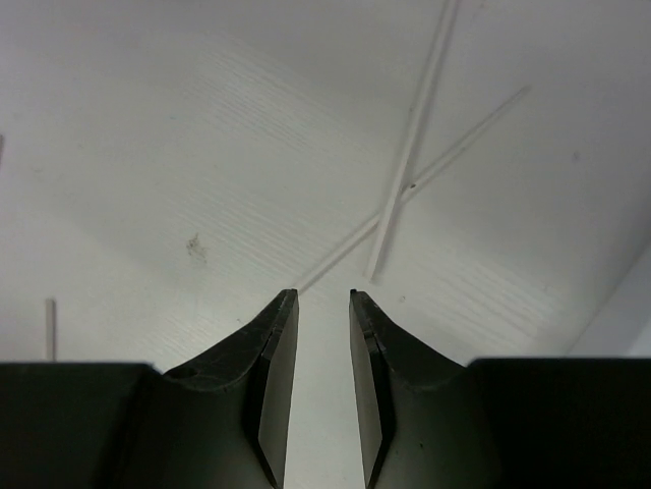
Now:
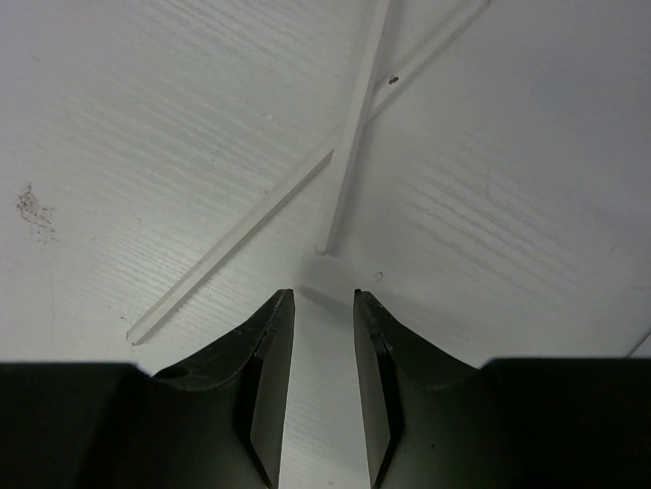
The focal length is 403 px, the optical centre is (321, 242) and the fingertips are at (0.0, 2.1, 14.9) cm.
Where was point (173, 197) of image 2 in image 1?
[281, 246]
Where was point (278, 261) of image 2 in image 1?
[340, 287]
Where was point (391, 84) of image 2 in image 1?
[411, 188]
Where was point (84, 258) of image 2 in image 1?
[222, 281]
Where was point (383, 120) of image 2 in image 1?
[407, 207]
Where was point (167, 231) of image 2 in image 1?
[275, 266]
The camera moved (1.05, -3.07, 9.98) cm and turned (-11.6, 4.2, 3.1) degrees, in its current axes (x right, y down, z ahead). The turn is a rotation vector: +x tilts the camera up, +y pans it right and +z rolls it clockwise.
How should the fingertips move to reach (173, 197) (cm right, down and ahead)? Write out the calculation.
Match in image 1: (281, 246)
Lens distortion: small
Without the rotation = (281, 246) rotated by (11.6, -4.2, -3.1) degrees = (248, 166)
Parallax in x = 248 - 173 = 75 px
Pixels from centre = 248 - 321 = -73 px
Depth = (focal length * move right - pixels from centre * move ahead) / parallax = (403 * 1.05 - (-73) * 9.98) / 75 = (423.15 - (-728.54)) / 75 = 1151.69 / 75 = 15.4 cm
Right of the camera = (x - centre x) * depth / focal length = (173 - 321) * 15.4 / 403 = -5.7 cm
Down from the camera = (y - centre y) * depth / focal length = (197 - 242) * 15.4 / 403 = -1.7 cm
From the fingertips = (right, down, depth) - fingertips = (-5.7, -1.7, 15.4) - (0.0, 2.1, 14.9) = (-5.7, -3.8, 0.5) cm
Is that point where the fingertips would close? no
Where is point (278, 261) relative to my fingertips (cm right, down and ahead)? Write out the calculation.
Match in image 1: (340, 287)
Lens distortion: small
Without the rotation = (340, 287) rotated by (11.6, -4.2, -3.1) degrees = (311, 205)
Parallax in y = 205 - 261 = -56 px
Pixels from centre = 205 - 242 = -37 px
Depth = (focal length * move down - pixels from centre * move ahead) / parallax = (403 * (-3.07) - (-37) * 9.98) / (-56) = (-1237.21 - (-369.26)) / (-56) = -867.95 / (-56) = 15.5 cm
Right of the camera = (x - centre x) * depth / focal length = (278 - 321) * 15.5 / 403 = -1.7 cm
Down from the camera = (y - centre y) * depth / focal length = (261 - 242) * 15.5 / 403 = 0.7 cm
From the fingertips = (right, down, depth) - fingertips = (-1.7, 0.7, 15.5) - (0.0, 2.1, 14.9) = (-1.7, -1.4, 0.6) cm
Is that point where the fingertips would close? maybe
